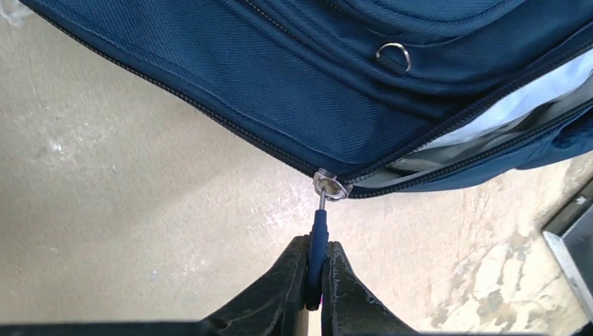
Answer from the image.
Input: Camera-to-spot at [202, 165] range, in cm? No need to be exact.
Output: 21cm
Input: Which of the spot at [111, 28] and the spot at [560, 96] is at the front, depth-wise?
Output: the spot at [111, 28]
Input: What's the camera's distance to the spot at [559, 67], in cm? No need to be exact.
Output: 16cm
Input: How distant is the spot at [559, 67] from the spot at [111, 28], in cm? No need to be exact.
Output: 18cm
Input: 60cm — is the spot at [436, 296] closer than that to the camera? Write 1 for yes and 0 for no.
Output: 1
